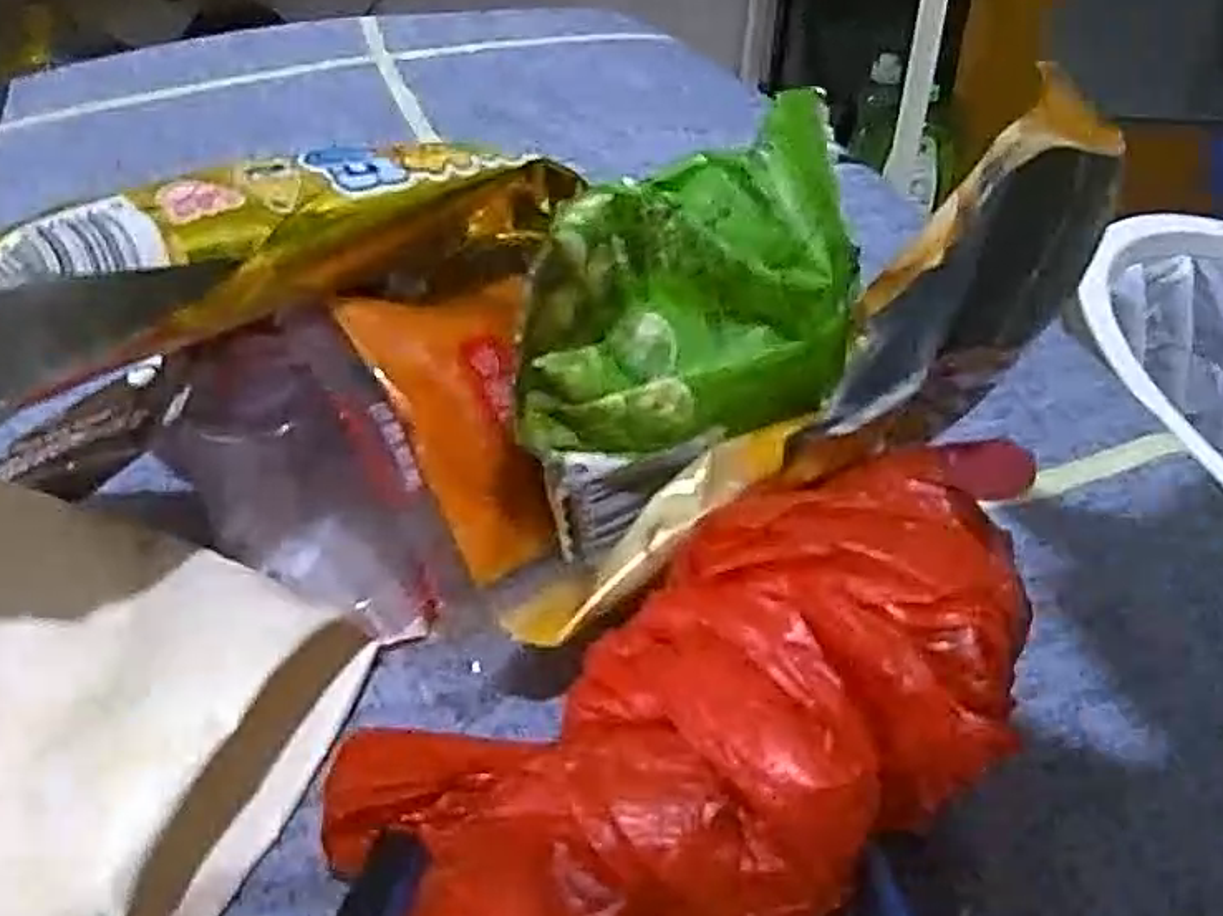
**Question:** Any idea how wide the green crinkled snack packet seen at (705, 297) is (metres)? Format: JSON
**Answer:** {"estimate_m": 0.037}

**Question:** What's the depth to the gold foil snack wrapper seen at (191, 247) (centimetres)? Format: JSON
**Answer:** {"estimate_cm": 10.1}

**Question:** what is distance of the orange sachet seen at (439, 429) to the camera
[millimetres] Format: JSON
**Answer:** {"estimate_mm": 132}

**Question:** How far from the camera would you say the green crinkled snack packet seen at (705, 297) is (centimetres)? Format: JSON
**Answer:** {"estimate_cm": 12.9}

